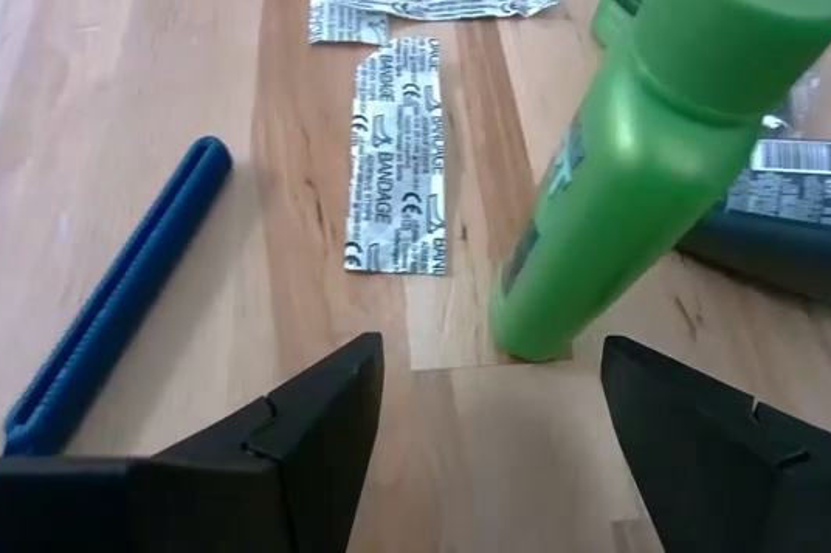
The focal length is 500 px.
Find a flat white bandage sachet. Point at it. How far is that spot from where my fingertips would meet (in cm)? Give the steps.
Where the fingertips would meet: pixel (498, 366), depth ~ 11.0 cm
Flat white bandage sachet: pixel (399, 158), depth ~ 15.4 cm
Forward = object depth - fingertip depth = 15.4 - 11.0 = 4.4 cm
Right of the fingertips ~ -2.6 cm
Down from the fingertips ~ -5.6 cm
Total distance = sqrt(forward**2 + right**2 + down**2) = sqrt(4.4**2 + (-2.6)**2 + (-5.6)**2) = 7.6 cm
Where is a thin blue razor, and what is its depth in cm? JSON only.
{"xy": [115, 298], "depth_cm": 12.0}
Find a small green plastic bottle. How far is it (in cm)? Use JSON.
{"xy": [658, 143], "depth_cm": 6.5}
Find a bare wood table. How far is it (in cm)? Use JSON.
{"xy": [92, 135], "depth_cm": 15.0}
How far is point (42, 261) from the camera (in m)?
0.131
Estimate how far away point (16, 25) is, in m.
0.165
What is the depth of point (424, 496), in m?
0.118
